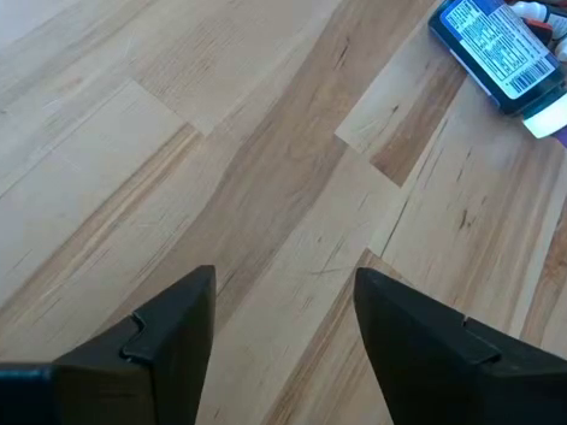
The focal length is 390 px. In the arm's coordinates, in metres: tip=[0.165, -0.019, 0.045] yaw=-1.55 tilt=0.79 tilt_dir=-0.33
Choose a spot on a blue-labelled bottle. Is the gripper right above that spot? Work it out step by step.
Blue-labelled bottle: at (501, 48)
Going straight down, the gripper lands at: (240, 312)
Error right in the picture ≈ 0.137 m
Error up in the picture ≈ 0.144 m
Picture right, in the arm's axes = (cos(yaw), sin(yaw)) = (cos(-1.55), sin(-1.55)) = (0.021, -1.000)
Picture up, in the arm's axes = (-sin(yaw), cos(yaw)) = (1.000, 0.021)
Move = error right × picture right + error up × picture up = 0.137 × (0.021, -1.000) + 0.144 × (1.000, 0.021) = (0.147, -0.134) m
Goal = tip + move = (0.165, -0.019) + (0.147, -0.134) = (0.312, -0.153) m
Distance to move = √(0.147² + (-0.134)²) = 0.199 m
Lined up (within 0.02 m)? 0.199 ≥ 0.02, so no
